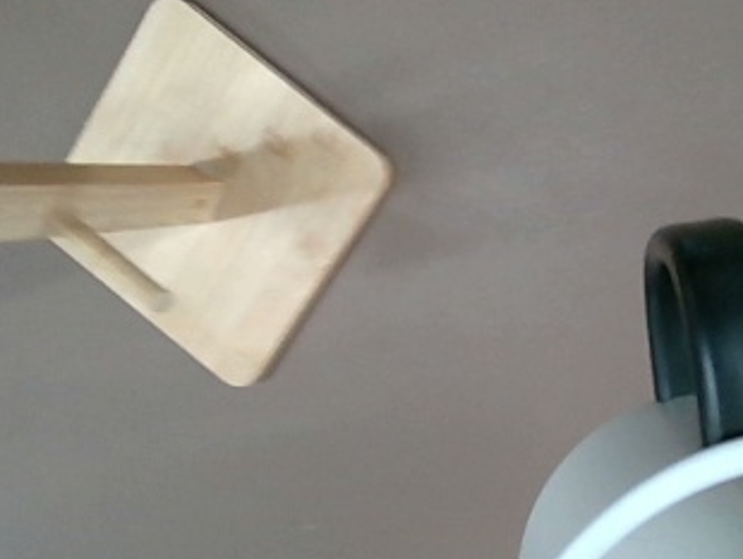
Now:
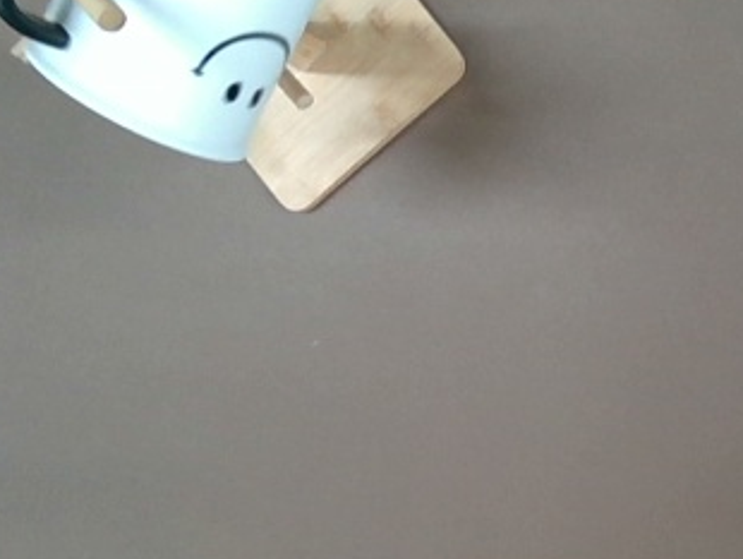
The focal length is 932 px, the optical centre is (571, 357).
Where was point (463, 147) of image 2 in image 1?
[415, 264]
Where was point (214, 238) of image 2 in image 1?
[167, 433]
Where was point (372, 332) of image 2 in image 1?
[368, 503]
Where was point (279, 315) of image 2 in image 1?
[260, 505]
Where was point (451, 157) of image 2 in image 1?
[404, 279]
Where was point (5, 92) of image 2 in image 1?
out of view
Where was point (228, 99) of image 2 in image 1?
moved
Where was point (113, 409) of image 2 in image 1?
out of view
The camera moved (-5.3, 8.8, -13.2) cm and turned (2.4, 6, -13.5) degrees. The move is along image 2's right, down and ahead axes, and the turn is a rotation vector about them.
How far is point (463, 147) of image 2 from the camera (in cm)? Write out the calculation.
In image 1: (415, 264)
Lens distortion: small
With the camera's turn undone = (415, 264) rotated by (-2.4, -6, 13.5) degrees = (336, 255)
Parallax in x = 336 − 463 = -127 px
Pixels from centre = 336 − 571 = -235 px
Depth = (focal length × move right − pixels from centre × move ahead) / parallax = (932 × (-5.3) − (-235) × (-13.2)) / (-127) = (-4939.6 − 3102) / (-127) = -8041.6 / (-127) = 63.3 cm
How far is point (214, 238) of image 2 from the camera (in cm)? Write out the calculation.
In image 1: (167, 433)
Lens distortion: small
With the camera's turn undone = (167, 433) rotated by (-2.4, -6, 13.5) degrees = (33, 363)
Parallax in x = 33 − 214 = -181 px
Pixels from centre = 33 − 571 = -538 px
Depth = (focal length × move right − pixels from centre × move ahead) / parallax = (932 × (-5.3) − (-538) × (-13.2)) / (-181) = (-4939.6 − 7101.6) / (-181) = -12041.2 / (-181) = 66.5 cm
